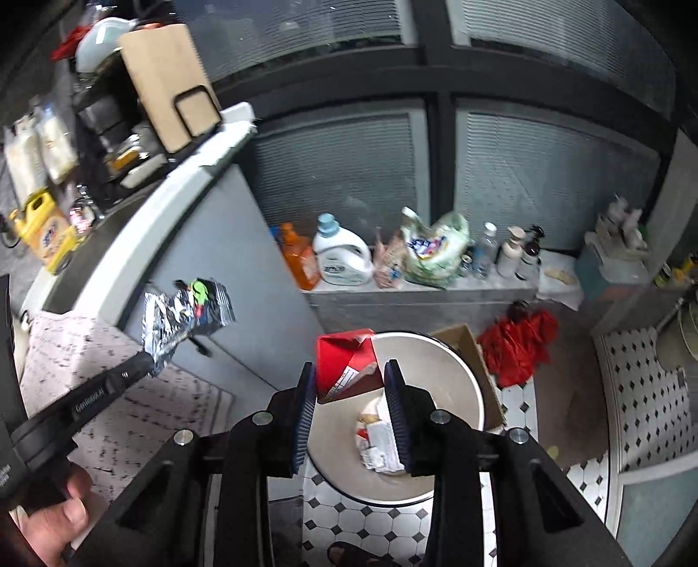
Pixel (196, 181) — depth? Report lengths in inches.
14.6in.

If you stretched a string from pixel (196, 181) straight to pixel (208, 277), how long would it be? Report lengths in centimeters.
17.5cm.

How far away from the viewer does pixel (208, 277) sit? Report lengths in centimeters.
43.8cm.

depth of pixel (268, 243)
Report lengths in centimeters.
65.4cm.

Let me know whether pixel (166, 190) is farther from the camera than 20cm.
Yes.

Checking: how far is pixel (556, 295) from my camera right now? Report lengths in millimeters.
716mm.

